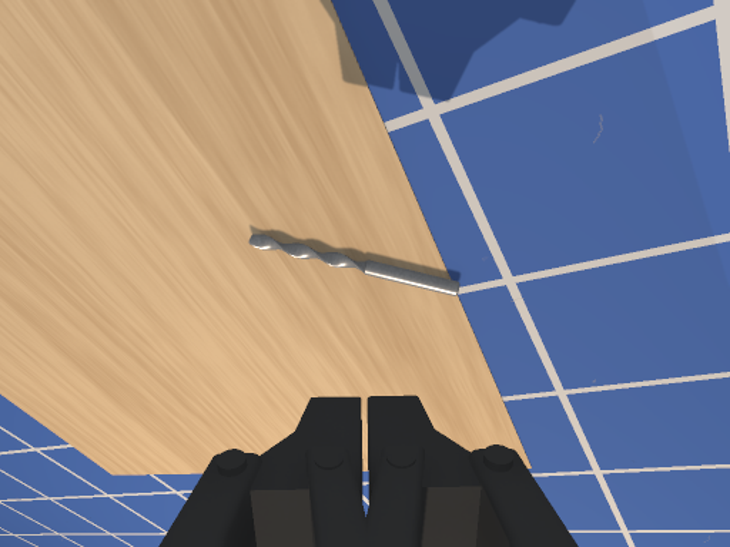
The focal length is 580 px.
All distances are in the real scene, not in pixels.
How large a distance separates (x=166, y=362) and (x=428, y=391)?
101 millimetres

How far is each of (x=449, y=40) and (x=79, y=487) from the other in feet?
1.135

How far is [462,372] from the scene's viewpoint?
19.4 cm

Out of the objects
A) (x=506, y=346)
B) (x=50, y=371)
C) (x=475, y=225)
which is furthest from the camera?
(x=50, y=371)

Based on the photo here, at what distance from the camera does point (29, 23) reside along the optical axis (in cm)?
12.9

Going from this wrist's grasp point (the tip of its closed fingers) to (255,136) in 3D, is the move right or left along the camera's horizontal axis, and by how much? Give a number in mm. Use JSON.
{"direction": "left", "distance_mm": 26}

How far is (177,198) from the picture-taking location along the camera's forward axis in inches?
6.30

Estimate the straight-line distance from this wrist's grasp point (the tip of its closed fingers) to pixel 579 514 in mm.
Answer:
186

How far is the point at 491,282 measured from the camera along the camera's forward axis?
0.162m

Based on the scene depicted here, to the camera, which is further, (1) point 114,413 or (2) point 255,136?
(1) point 114,413

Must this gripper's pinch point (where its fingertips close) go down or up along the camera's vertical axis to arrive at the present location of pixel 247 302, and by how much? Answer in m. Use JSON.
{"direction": "up", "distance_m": 0.021}

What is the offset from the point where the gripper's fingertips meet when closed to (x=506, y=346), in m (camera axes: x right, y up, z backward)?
(0.044, 0.008, -0.068)

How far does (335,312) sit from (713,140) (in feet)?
0.361

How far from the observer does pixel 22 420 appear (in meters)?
0.291

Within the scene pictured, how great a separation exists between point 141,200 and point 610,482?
20.1 cm

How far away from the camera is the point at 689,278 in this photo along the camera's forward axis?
0.148 metres

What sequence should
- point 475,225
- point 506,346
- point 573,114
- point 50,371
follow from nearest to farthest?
1. point 573,114
2. point 475,225
3. point 506,346
4. point 50,371

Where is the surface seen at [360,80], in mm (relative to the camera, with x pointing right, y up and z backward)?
(-1, 41, -125)

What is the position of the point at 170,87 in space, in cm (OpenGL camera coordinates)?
(-4.5, 4.3, -13.5)

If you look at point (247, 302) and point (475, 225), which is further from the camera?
point (247, 302)

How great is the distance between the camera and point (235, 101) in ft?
0.440

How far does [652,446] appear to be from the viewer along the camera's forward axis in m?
0.206

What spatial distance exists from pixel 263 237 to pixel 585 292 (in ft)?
0.294

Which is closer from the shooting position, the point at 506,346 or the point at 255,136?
the point at 255,136

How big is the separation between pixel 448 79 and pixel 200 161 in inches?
2.62

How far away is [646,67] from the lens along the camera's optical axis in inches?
4.43

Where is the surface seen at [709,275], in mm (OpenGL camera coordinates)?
(86, -1, -146)
